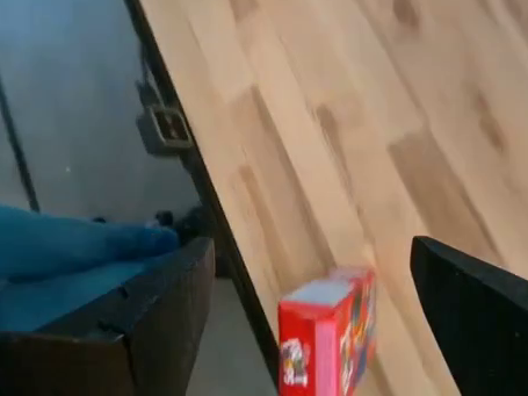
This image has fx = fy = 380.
In which direction and by how much should the end effector translate sideways to align with the red-pink box at column 331, row 333? Reply in plain English.
=> That's 21 mm to the right.
how far do the fingers have to go forward to get to the red-pink box at column 331, row 333
Reply in plain English.
=> Approx. 95 mm.
For the red-pink box at column 331, row 333, give the up-or-down offset from the gripper's boresight in the wrist image. Reply in plain English.
=> It's 115 mm down.
